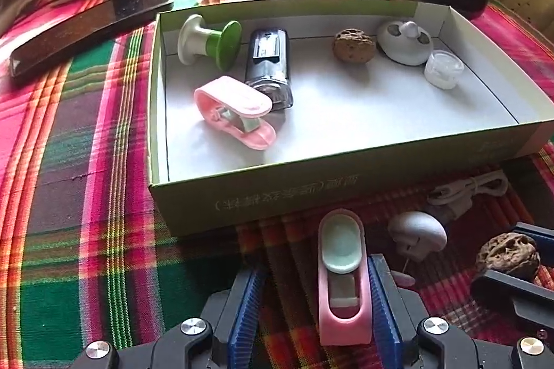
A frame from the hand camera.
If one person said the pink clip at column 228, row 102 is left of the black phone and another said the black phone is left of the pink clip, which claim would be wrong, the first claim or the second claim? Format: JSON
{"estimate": "the first claim"}
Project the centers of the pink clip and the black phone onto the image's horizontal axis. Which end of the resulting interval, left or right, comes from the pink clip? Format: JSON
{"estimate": "right"}
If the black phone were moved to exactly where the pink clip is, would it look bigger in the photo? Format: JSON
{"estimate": "yes"}
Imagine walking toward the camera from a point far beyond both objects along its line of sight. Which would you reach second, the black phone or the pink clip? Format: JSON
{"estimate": "the pink clip"}
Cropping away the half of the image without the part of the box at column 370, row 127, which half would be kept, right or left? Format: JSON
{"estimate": "right"}
